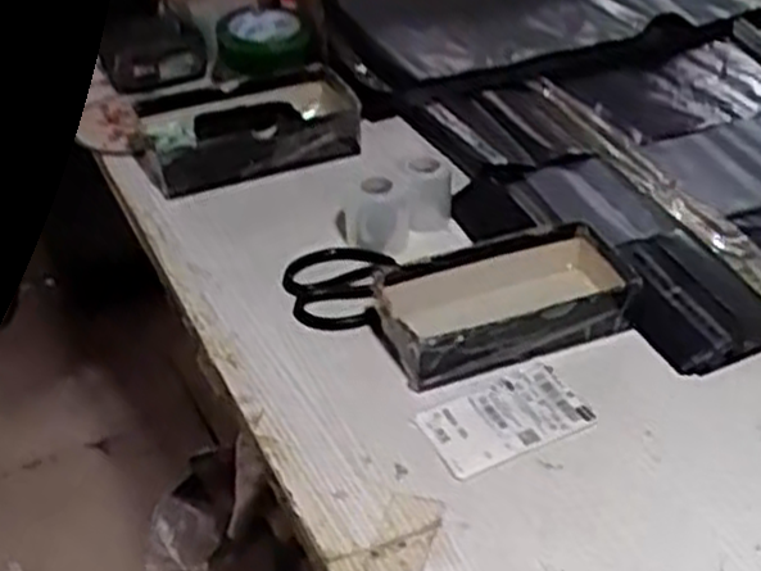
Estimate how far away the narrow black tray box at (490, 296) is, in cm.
86.9
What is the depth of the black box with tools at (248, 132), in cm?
104.8
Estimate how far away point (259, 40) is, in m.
1.098
